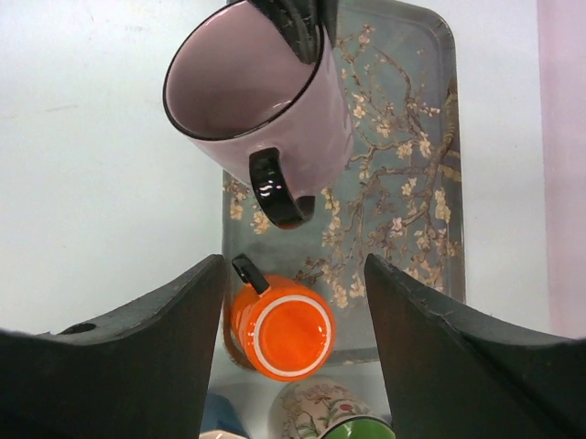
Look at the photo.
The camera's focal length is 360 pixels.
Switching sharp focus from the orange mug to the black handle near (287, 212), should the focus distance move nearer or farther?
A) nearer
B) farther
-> A)
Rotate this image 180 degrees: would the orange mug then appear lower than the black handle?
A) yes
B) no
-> B)
